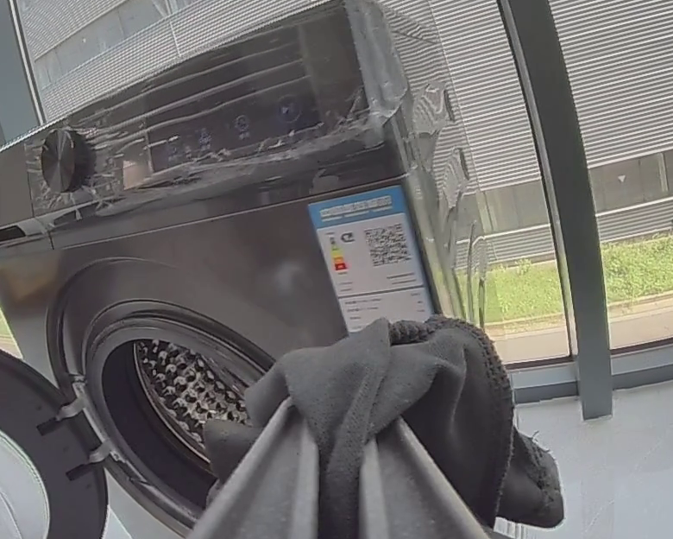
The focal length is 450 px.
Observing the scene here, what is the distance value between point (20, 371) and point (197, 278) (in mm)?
327

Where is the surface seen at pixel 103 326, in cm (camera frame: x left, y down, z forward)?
(25.5, 7.1, 47.3)

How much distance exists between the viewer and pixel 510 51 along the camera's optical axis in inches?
29.84

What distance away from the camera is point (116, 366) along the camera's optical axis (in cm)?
54.1

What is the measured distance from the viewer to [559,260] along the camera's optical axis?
0.876 meters

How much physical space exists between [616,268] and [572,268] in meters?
0.212

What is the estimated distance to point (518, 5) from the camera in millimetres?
621

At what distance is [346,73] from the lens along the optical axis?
0.846 ft

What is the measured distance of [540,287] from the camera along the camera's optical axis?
969 mm

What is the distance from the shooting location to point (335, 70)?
26.0cm

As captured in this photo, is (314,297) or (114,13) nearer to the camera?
(314,297)

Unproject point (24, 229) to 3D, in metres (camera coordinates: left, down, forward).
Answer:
(0.346, -0.029, 0.440)

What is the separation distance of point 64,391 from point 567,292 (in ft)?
2.870

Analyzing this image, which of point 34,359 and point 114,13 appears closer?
point 34,359

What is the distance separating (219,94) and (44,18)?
138.2 cm

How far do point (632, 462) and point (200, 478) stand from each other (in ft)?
2.549

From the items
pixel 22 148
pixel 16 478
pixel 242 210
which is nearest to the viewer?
pixel 242 210

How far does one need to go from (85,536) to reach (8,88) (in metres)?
1.330

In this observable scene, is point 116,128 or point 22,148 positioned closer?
point 116,128

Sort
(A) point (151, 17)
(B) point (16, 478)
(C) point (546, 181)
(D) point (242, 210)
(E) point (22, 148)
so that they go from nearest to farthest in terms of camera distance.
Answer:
(D) point (242, 210) → (E) point (22, 148) → (B) point (16, 478) → (C) point (546, 181) → (A) point (151, 17)

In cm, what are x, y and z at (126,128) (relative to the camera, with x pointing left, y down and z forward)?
(17.5, -11.0, 33.6)

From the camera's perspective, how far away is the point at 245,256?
34.7 cm

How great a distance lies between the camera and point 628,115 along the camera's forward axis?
75.3cm
